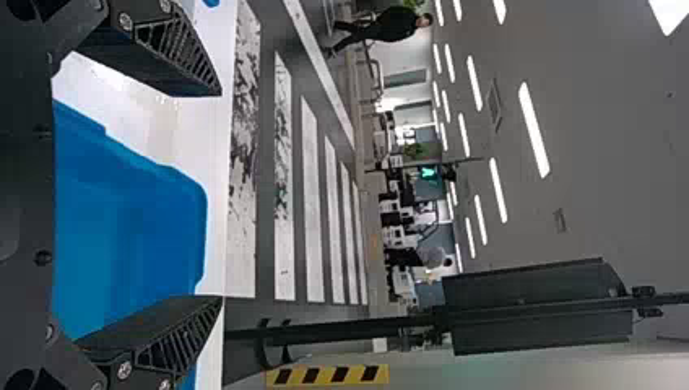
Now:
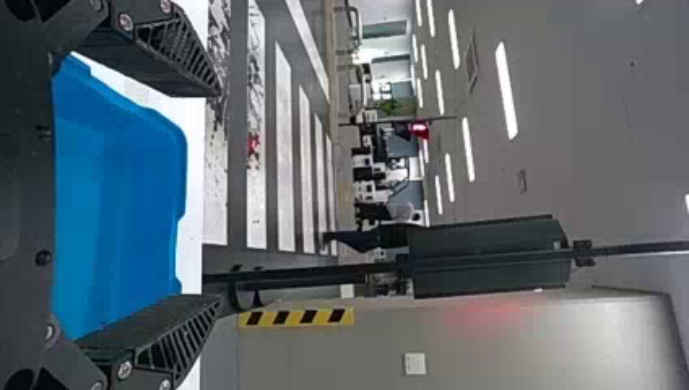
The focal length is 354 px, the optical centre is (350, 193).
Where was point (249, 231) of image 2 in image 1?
[277, 283]
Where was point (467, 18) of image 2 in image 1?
[487, 64]
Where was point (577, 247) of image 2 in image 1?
[638, 295]
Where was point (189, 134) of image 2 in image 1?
[212, 189]
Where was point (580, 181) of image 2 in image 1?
[626, 218]
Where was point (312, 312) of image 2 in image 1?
[344, 370]
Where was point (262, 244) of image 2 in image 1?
[290, 296]
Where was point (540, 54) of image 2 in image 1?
[565, 91]
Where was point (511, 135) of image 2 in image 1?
[542, 174]
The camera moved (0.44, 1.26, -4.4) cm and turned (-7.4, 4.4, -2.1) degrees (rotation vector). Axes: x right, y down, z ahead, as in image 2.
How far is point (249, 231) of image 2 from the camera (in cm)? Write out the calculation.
Match in image 1: (277, 283)
Lens distortion: small
Corrected for the turn = (277, 283) rotated by (7.4, -4.4, 2.1) degrees = (248, 234)
Shift in y = 234 - 231 = 3 px, too small to triangulate
Depth ≈ 270.4 cm
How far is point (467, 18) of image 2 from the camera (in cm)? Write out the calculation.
Match in image 1: (487, 64)
Lens distortion: small
Corrected for the turn = (487, 64) rotated by (7.4, -4.4, 2.1) degrees = (469, 19)
Shift in x = 469 - 467 = 2 px, too small to triangulate
Depth ≈ 611.5 cm
